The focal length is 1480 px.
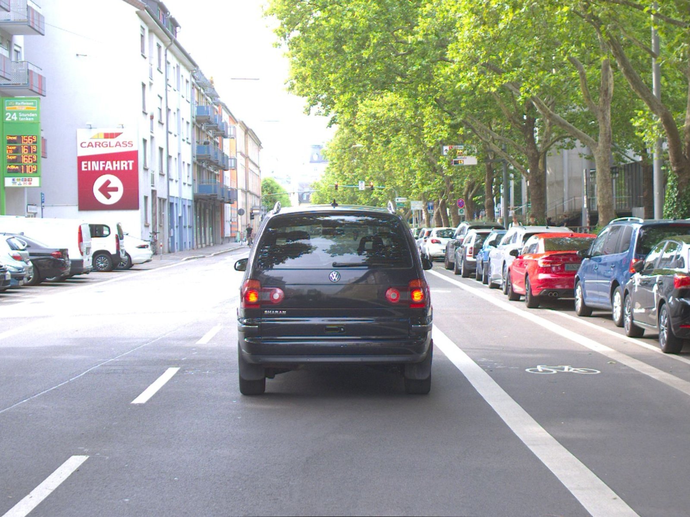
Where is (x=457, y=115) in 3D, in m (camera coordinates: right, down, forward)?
(5.44, -6.90, 71.52)

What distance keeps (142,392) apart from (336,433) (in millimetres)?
3206

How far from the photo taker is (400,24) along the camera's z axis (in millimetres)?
46164

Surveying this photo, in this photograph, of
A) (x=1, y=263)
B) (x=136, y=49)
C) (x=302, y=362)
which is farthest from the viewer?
(x=136, y=49)

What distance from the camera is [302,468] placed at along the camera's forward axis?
31.7 ft

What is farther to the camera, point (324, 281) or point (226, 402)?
point (226, 402)

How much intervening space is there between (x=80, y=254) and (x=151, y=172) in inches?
1250

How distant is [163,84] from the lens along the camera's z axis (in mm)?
79939

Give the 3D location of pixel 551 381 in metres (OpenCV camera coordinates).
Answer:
(2.08, 1.22, 14.85)

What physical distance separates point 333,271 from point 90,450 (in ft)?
9.36

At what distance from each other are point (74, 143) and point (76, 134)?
0.47 meters

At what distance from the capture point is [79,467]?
9.73 meters

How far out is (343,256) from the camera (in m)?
12.3

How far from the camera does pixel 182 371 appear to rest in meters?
15.7

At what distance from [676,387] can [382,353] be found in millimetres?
3546

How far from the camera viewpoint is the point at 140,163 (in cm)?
7326

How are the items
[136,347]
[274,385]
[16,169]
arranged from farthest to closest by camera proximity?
1. [16,169]
2. [136,347]
3. [274,385]

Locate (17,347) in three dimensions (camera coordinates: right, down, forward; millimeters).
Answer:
(-4262, 1155, 19262)

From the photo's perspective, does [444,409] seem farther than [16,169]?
No

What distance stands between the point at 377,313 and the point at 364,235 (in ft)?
2.16

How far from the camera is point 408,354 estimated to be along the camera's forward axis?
12231 millimetres

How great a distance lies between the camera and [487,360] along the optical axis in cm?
1699

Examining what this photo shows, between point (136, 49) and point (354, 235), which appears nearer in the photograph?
point (354, 235)
